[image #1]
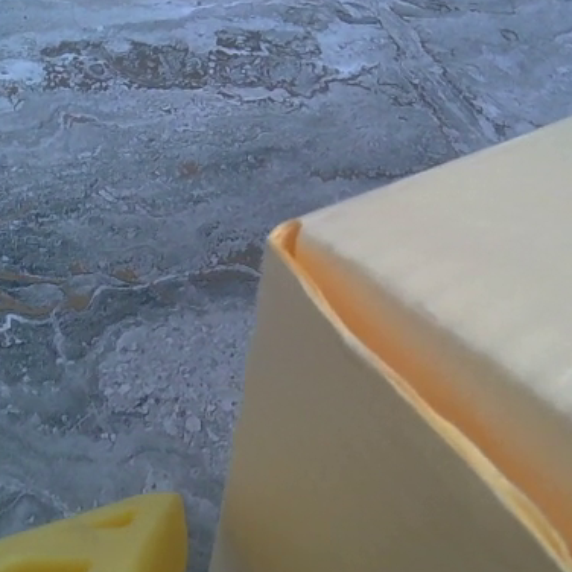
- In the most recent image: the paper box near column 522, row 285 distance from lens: 0.06 m
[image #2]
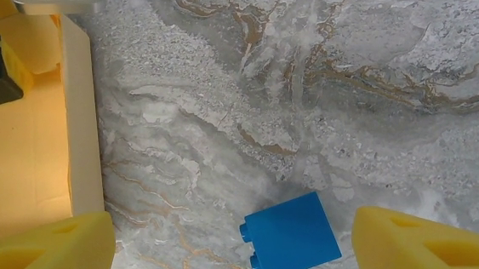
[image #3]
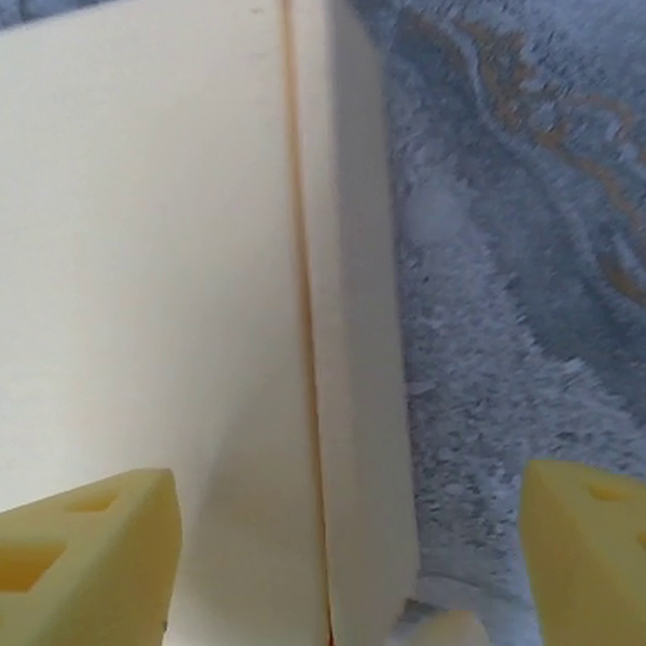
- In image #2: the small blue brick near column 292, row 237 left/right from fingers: 0.03 m to the right
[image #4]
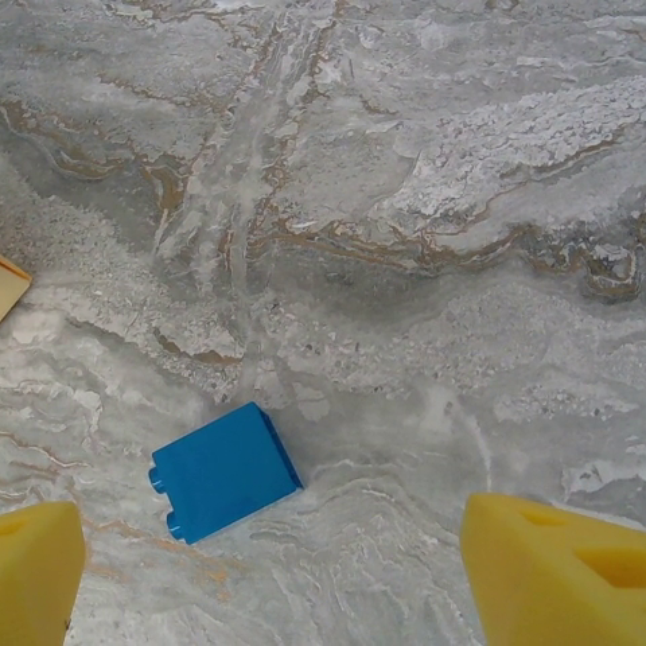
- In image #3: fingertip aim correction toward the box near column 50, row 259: 0.05 m to the left and 0.02 m up
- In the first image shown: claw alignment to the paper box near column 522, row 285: 0.02 m to the right and 0.05 m up
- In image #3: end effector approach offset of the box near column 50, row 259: 0.03 m
